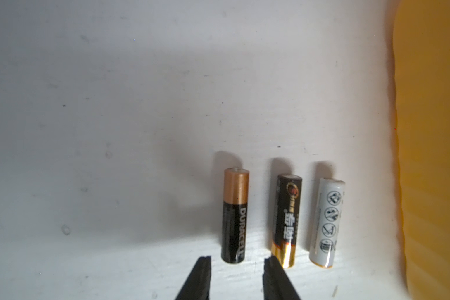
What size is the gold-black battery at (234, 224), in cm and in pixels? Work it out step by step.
Physical span ≈ 4.9 cm
Edges: (233, 263), (236, 167)
Span in pixels = √((236 - 233)² + (263 - 167)²) = 96 px
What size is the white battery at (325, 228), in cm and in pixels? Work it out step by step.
Physical span ≈ 4.9 cm
Edges: (320, 266), (333, 179)
Span in pixels = √((333 - 320)² + (266 - 179)²) = 88 px
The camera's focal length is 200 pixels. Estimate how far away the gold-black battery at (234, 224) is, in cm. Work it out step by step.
Distance from the camera = focal length · physical span / span in pixels = 200 · 4.9 / 96 = 10.2 cm
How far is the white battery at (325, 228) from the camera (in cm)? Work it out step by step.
Distance from the camera = focal length · physical span / span in pixels = 200 · 4.9 / 88 = 11.1 cm
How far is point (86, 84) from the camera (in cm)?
10.1
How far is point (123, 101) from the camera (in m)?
0.104
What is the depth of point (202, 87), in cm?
10.8
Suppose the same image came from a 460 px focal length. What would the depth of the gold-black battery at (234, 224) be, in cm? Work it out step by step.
Distance from the camera = focal length · physical span / span in pixels = 460 · 4.9 / 96 = 23.5 cm
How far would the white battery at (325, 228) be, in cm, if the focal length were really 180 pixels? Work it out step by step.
Distance from the camera = focal length · physical span / span in pixels = 180 · 4.9 / 88 = 10.0 cm
